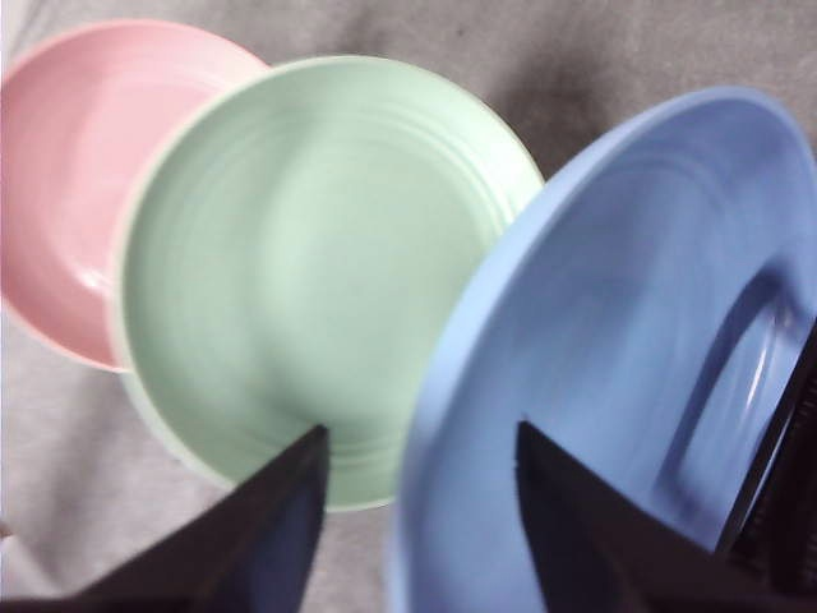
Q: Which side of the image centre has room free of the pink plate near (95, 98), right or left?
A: Right
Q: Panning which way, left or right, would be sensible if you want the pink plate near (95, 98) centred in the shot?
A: Left
